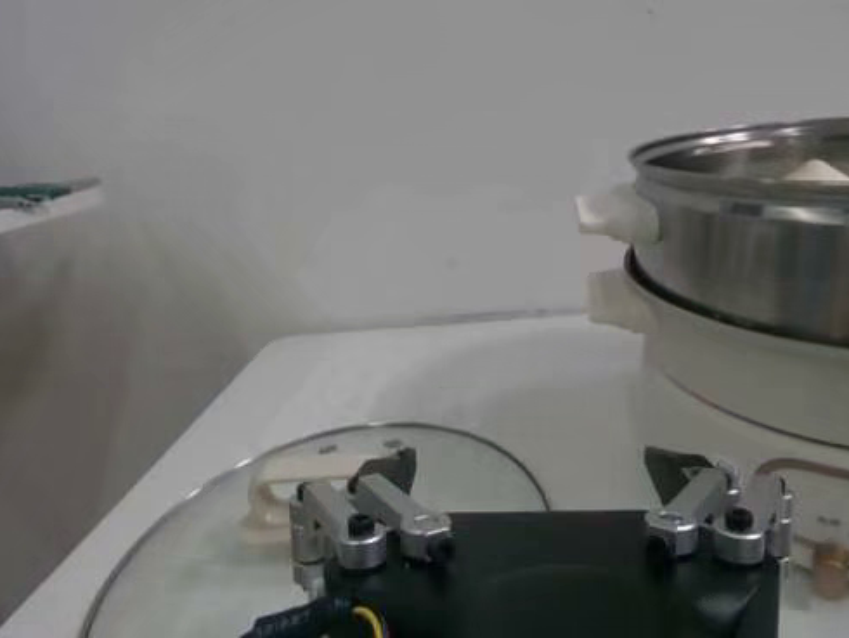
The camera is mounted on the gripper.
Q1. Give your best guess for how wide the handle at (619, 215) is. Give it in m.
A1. 0.047

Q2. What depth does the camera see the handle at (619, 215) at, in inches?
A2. 13.0

